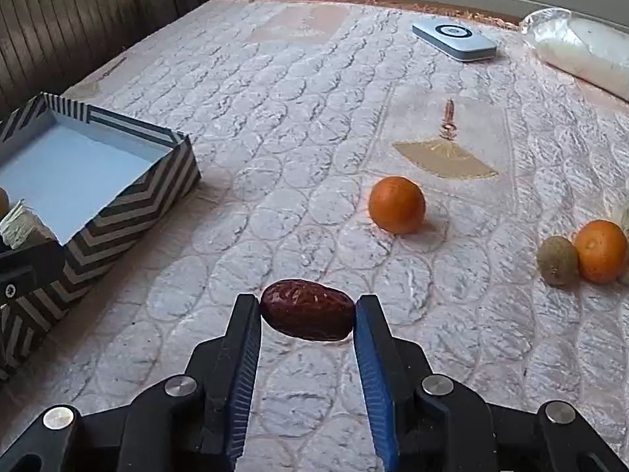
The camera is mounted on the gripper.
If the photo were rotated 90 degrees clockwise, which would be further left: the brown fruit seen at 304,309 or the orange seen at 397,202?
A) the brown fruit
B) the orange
A) the brown fruit
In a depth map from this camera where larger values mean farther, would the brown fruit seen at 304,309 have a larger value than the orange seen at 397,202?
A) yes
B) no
B) no
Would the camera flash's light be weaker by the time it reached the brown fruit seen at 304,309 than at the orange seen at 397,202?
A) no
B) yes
A) no
